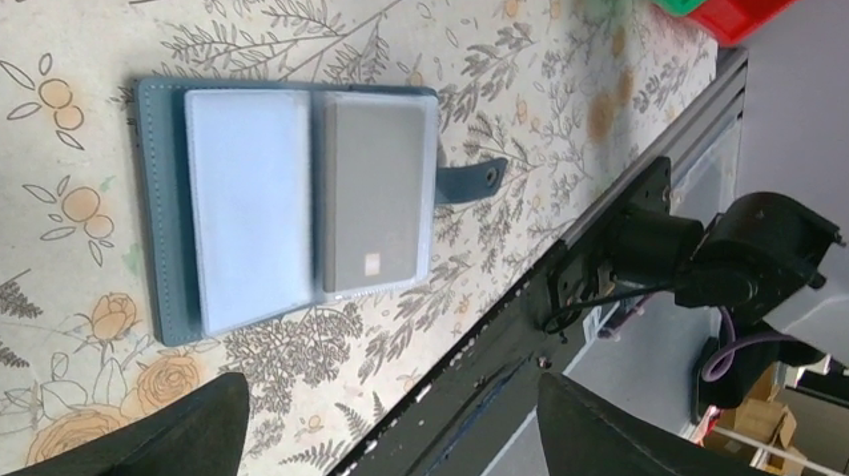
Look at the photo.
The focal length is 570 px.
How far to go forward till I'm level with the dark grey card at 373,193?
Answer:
about 13.3cm
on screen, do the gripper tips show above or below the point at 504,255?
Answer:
below
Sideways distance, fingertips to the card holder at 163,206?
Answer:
8.7cm left
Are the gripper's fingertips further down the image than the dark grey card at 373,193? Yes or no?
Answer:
yes
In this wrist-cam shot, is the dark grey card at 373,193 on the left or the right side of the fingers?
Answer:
left
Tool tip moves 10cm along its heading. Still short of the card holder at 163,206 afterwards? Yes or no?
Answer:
no
